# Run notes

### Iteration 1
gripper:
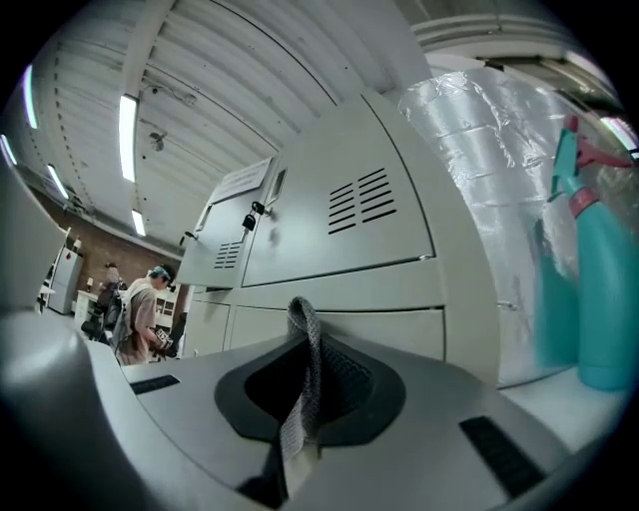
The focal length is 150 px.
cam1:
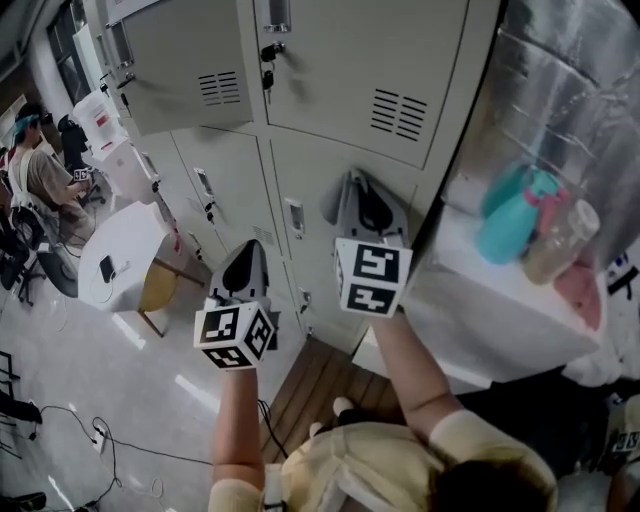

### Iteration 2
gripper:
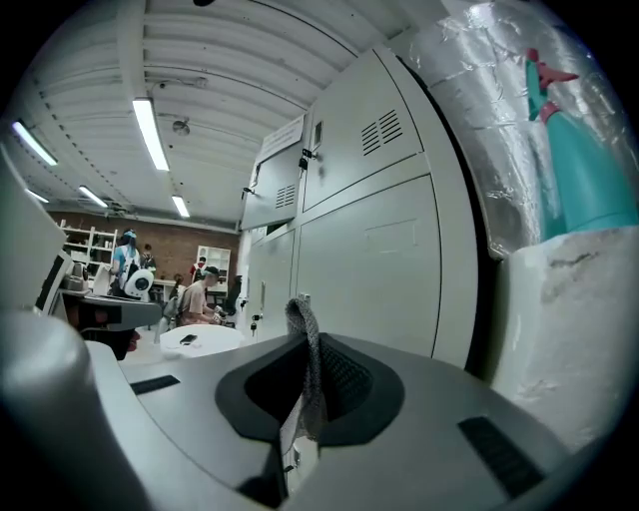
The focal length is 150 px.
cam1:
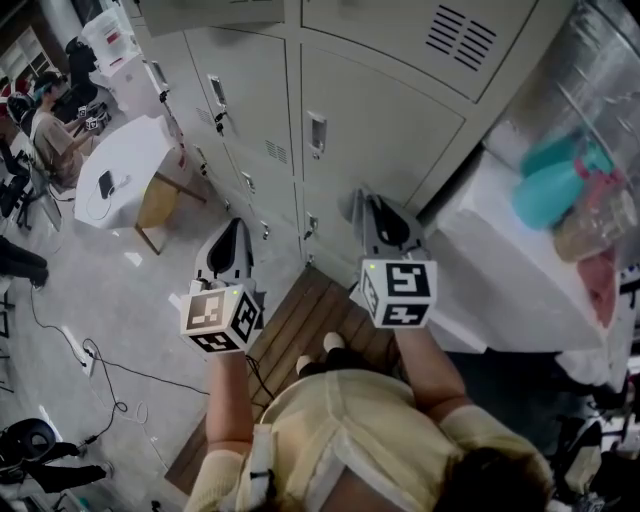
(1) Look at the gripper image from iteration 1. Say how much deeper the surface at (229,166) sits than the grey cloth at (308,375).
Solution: 142.5 centimeters
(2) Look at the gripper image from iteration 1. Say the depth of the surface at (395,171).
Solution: 12.4 centimeters
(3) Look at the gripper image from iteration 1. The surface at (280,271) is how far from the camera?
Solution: 18.1 centimeters
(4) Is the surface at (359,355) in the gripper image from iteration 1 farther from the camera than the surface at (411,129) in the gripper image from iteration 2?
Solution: Nope
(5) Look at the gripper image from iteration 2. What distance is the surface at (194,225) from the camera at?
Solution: 363.3 centimeters
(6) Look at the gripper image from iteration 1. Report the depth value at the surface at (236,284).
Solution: 25.7 centimeters
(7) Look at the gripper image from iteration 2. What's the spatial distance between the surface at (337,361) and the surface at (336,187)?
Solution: 25.3 centimeters
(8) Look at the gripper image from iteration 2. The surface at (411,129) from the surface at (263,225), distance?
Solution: 42.5 centimeters
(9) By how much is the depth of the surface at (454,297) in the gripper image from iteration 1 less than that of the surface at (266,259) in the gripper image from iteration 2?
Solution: 46.5 centimeters
